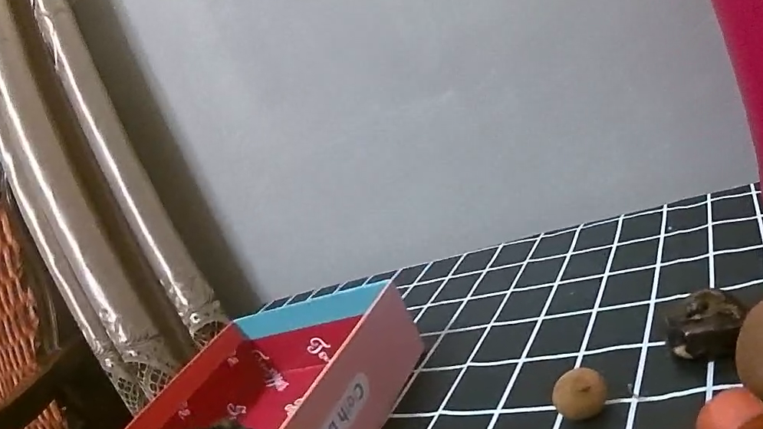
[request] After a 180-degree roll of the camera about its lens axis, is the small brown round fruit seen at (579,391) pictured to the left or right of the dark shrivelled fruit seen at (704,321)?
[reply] right
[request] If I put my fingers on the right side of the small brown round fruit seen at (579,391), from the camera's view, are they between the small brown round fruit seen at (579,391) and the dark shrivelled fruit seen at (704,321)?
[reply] yes
